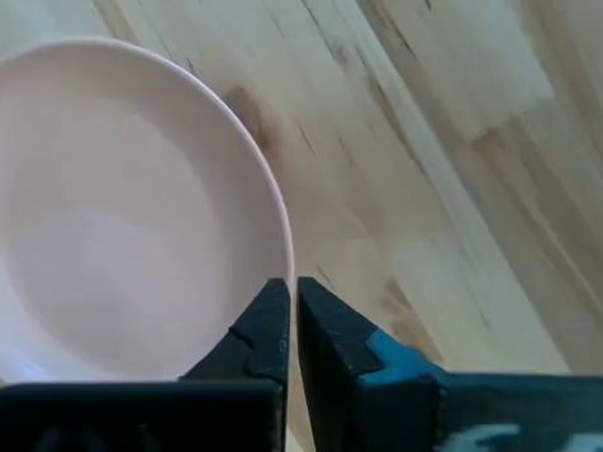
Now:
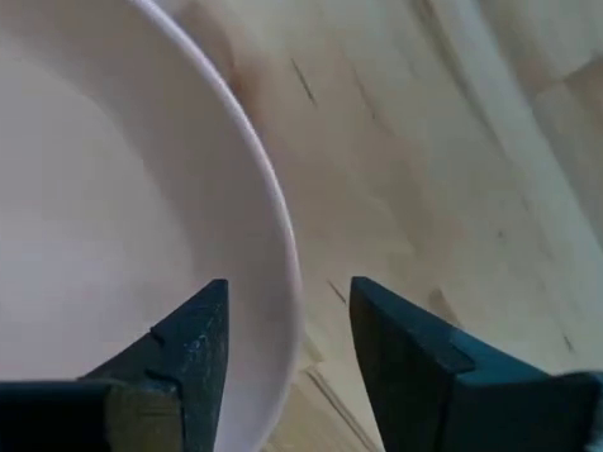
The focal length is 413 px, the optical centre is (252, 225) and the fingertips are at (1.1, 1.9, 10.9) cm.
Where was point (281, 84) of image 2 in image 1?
[291, 139]
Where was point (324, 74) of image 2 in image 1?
[318, 133]
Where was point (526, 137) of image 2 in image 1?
[447, 179]
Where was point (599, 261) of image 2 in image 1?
[501, 262]
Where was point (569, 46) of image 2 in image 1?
[471, 123]
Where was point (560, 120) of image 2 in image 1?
[469, 170]
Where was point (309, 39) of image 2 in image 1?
[308, 111]
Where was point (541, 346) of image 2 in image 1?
[466, 324]
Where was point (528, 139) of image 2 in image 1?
[449, 181]
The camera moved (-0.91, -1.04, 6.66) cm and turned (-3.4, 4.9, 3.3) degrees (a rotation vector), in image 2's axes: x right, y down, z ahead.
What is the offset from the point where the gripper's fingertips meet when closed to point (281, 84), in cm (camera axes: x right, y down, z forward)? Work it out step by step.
Match in image 1: (291, 139)
Lens distortion: small
Corrected for the turn = (291, 139) rotated by (3.4, -4.9, -3.3) degrees = (250, 112)
Disparity in x = 250 - 281 = -31 px
Pixels from centre = 250 - 252 = -2 px
Depth = (focal length * move right - pixels from centre * move ahead) / disparity = (413 * (-0.91) - (-2) * 6.66) / (-31) = (-375.83 - (-13.32)) / (-31) = -362.51 / (-31) = 11.7 cm
Right of the camera = (x - centre x) * depth / focal length = (281 - 252) * 11.7 / 413 = 0.8 cm
Down from the camera = (y - centre y) * depth / focal length = (84 - 225) * 11.7 / 413 = -4.0 cm
Offset = (right, down, depth) - fingertips = (0.8, -4.0, 11.7) - (1.1, 1.9, 10.9) = (-0.3, -5.9, 0.8) cm
Between the fingers? no
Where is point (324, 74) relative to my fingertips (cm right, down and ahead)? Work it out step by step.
Match in image 1: (318, 133)
Lens distortion: small
Corrected for the turn = (318, 133) rotated by (3.4, -4.9, -3.3) degrees = (277, 105)
Disparity in x = 277 - 324 = -47 px
Pixels from centre = 277 - 252 = 25 px
Depth = (focal length * move right - pixels from centre * move ahead) / disparity = (413 * (-0.91) - 25 * 6.66) / (-47) = (-375.83 - 166.5) / (-47) = -542.33 / (-47) = 11.5 cm
Right of the camera = (x - centre x) * depth / focal length = (324 - 252) * 11.5 / 413 = 2.0 cm
Down from the camera = (y - centre y) * depth / focal length = (74 - 225) * 11.5 / 413 = -4.2 cm
Offset = (right, down, depth) - fingertips = (2.0, -4.2, 11.5) - (1.1, 1.9, 10.9) = (0.9, -6.1, 0.6) cm
Between the fingers? no
